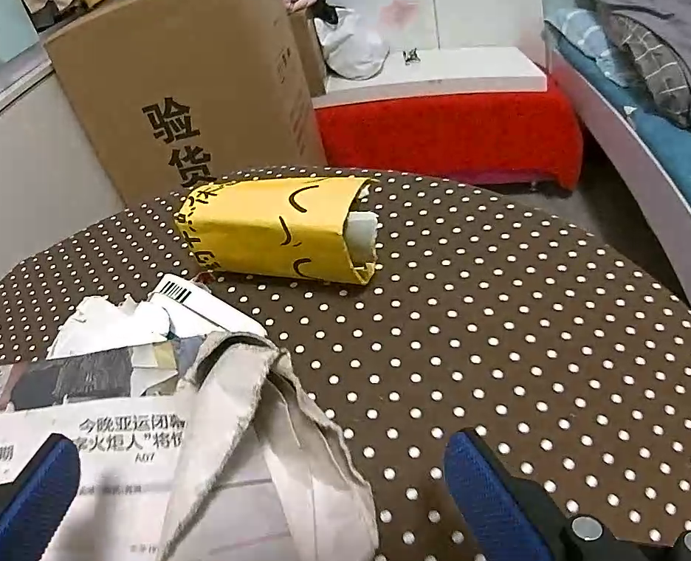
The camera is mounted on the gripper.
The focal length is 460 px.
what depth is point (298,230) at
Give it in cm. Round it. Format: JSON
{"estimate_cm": 19}

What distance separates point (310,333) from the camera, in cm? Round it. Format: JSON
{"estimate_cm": 21}

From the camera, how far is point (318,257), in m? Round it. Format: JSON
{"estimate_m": 0.20}

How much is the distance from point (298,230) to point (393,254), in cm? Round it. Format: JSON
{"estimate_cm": 6}

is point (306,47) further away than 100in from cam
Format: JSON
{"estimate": false}

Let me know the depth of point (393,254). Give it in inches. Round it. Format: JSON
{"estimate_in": 9}

